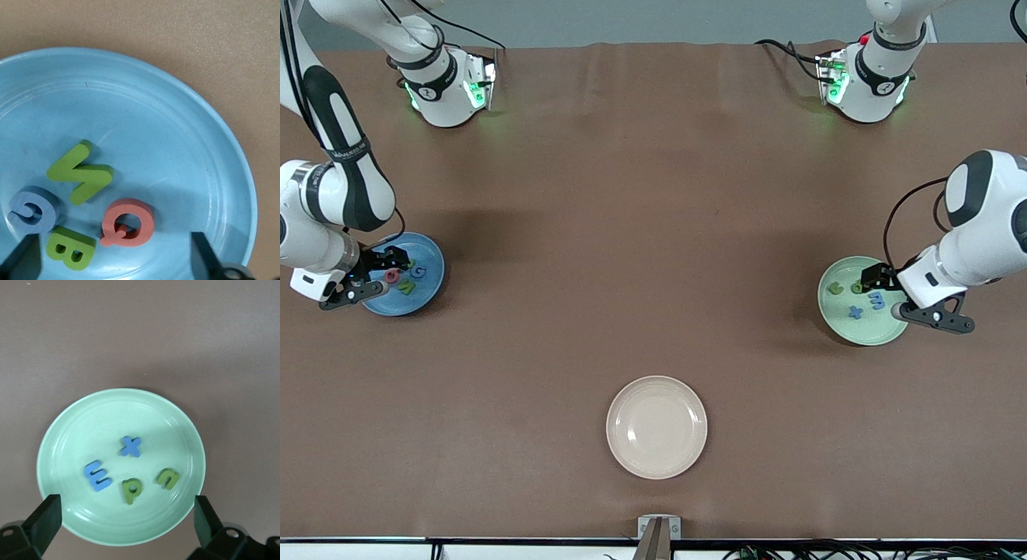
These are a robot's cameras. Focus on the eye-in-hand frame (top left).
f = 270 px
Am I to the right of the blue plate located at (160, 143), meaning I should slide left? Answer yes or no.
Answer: no
